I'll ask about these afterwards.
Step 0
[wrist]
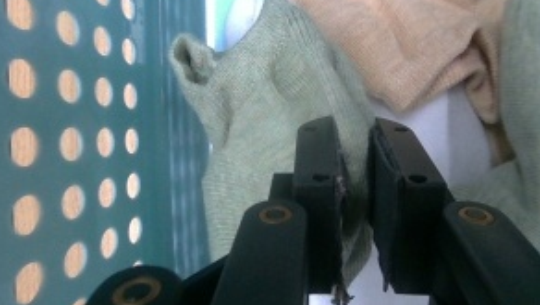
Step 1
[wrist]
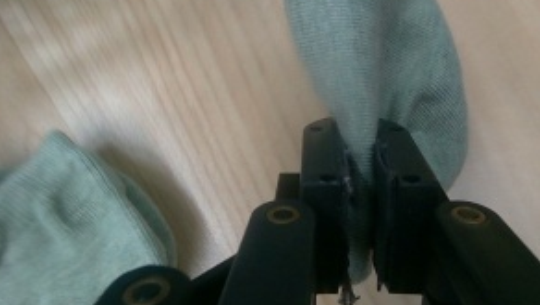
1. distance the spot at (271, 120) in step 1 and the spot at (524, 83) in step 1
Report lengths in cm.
Approximately 10.7 cm.
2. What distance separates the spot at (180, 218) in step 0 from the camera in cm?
That's 15.9 cm.
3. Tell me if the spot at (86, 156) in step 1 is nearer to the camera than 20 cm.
Yes.
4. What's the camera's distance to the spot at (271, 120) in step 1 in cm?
About 15.5 cm.
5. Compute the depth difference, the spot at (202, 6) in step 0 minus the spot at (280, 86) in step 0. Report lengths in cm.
The gap is 5.4 cm.
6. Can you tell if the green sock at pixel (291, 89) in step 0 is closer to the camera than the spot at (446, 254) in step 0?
No.
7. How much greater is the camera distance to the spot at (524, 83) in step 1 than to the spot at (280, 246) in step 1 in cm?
Roughly 9.1 cm.
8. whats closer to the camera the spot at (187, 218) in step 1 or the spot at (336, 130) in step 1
Going with the spot at (336, 130) in step 1.
